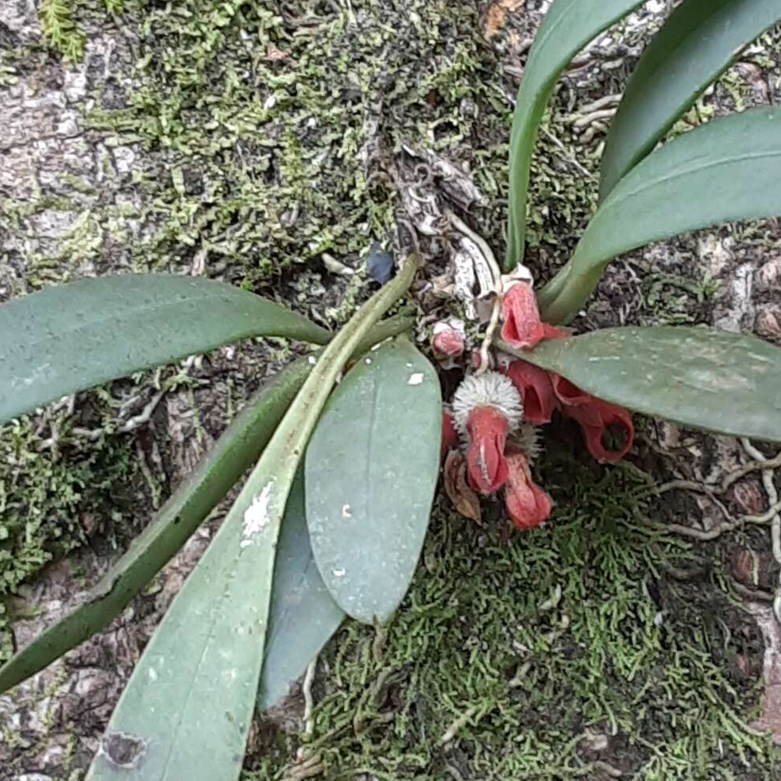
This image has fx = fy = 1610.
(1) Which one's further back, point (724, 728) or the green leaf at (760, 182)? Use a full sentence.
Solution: Looking at point (724, 728) and the green leaf at (760, 182), the one further back is point (724, 728).
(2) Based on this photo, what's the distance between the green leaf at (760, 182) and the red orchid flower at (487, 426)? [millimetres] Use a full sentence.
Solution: In the real scene, the green leaf at (760, 182) and the red orchid flower at (487, 426) are separated by 74mm, point to point.
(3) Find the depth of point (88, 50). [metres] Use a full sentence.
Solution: The distance from the camera to point (88, 50) is 0.344m.
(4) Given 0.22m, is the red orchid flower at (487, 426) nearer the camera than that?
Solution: No
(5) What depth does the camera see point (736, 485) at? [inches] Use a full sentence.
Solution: Relative to the camera, point (736, 485) sits at a depth of 13.6in.
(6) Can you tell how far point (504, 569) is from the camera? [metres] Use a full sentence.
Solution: The distance between the lens and point (504, 569) is 0.339m.
